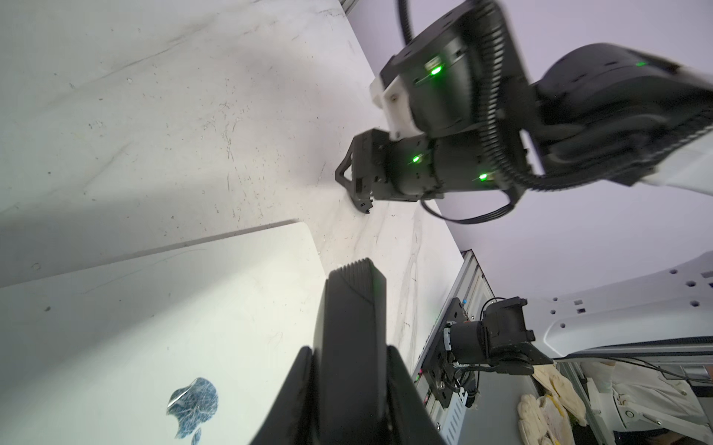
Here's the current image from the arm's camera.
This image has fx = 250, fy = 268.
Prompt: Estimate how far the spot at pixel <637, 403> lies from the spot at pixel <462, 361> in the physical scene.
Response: 1072 mm

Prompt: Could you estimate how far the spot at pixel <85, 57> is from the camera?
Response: 213 mm

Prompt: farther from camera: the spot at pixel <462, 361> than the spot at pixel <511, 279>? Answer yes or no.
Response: no

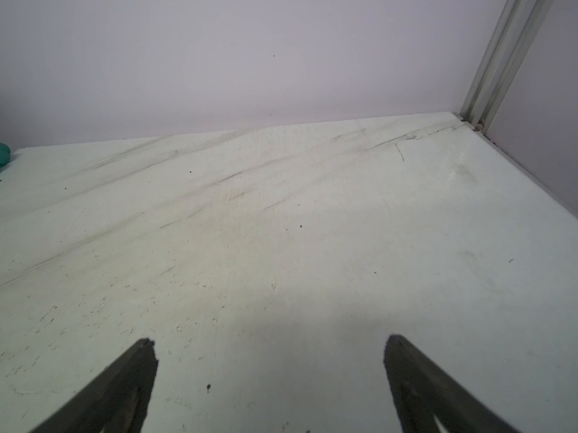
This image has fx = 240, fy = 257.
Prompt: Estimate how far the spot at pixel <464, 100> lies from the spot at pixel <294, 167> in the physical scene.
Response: 300 mm

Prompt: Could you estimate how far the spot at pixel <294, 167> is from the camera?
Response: 295 mm

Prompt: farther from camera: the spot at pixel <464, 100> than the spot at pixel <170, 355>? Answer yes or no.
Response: yes

